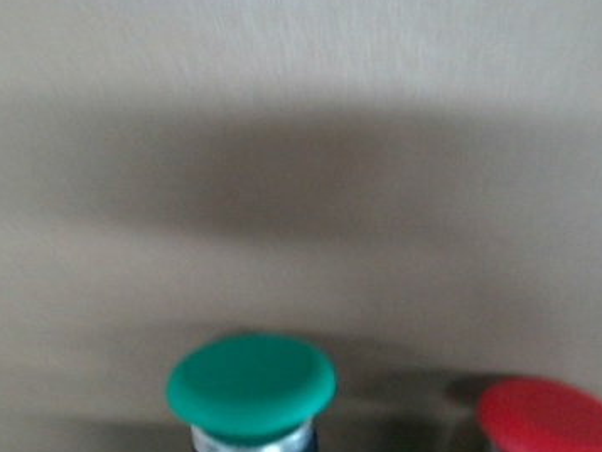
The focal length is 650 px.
Input: Estimate how far from the lens the surface at (167, 329) is. Use inches. Just the number.
Output: 6.9
Input: How much distance separates the camera from the surface at (34, 211)? Use inches. Just the number.
Output: 6.7
Input: Estimate the camera's range to the surface at (351, 405). Use inches. Just the number.
Output: 6.9
Input: How far from the camera would you say the surface at (368, 69) is? Use inches. Just the number.
Output: 6.2
Input: what depth is the surface at (505, 125) at
Use inches. Just the number.
Output: 6.2
